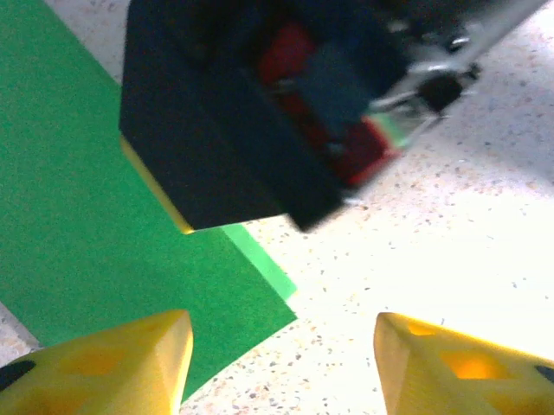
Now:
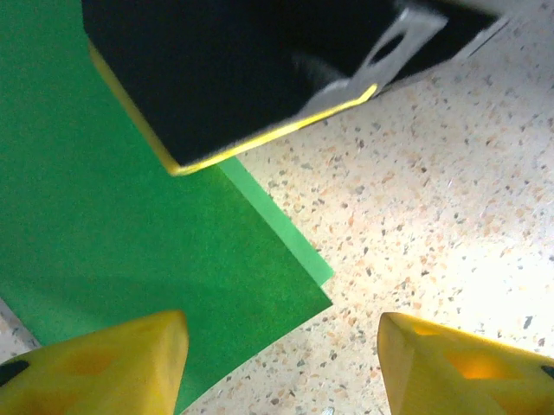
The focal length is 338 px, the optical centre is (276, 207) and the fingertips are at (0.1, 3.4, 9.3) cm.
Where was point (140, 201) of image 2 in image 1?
[142, 240]
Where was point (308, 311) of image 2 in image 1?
[279, 323]
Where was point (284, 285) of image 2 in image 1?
[260, 303]
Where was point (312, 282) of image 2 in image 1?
[281, 299]
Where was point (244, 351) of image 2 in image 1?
[228, 356]
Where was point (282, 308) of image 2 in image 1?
[259, 321]
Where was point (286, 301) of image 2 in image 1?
[261, 315]
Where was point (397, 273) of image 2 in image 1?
[347, 289]
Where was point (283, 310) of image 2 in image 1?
[260, 323]
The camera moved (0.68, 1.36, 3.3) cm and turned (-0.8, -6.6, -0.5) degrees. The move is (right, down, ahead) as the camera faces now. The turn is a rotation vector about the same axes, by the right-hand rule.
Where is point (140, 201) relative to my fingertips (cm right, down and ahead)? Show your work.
In image 1: (142, 240)
Lens distortion: small
Without the rotation = (142, 240) rotated by (0.8, 6.6, 0.5) degrees = (185, 233)
Disparity in x = 185 - 140 = 45 px
Pixels from centre = 185 - 276 = -91 px
Depth = (focal length · move right - pixels from centre · move ahead) / disparity = (338 · 0.68 - (-91) · 3.3) / 45 = (229.84 - (-300.3)) / 45 = 530.14 / 45 = 11.8 cm
Right of the camera = (x - centre x) · depth / focal length = (140 - 276) · 11.8 / 338 = -4.7 cm
Down from the camera = (y - centre y) · depth / focal length = (201 - 207) · 11.8 / 338 = -0.2 cm
From the fingertips = (right, down, depth) - fingertips = (-4.7, -0.2, 11.8) - (0.1, 3.4, 9.3) = (-4.8, -3.6, 2.5) cm
Is that point where the fingertips would close? no
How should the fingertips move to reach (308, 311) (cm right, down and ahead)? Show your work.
In image 1: (279, 323)
Lens distortion: small
Without the rotation = (279, 323) rotated by (0.8, 6.6, 0.5) degrees = (317, 319)
Disparity in x = 317 - 308 = 9 px, too small to triangulate
Estimated depth ≈ 9.8 cm
Right of the camera = (x - centre x) · depth / focal length = (308 - 276) · 9.8 / 338 = 0.9 cm
Down from the camera = (y - centre y) · depth / focal length = (311 - 207) · 9.8 / 338 = 3.0 cm
From the fingertips = (right, down, depth) - fingertips = (0.9, 3.0, 9.8) - (0.1, 3.4, 9.3) = (0.8, -0.4, 0.5) cm
Is that point where the fingertips would close? maybe
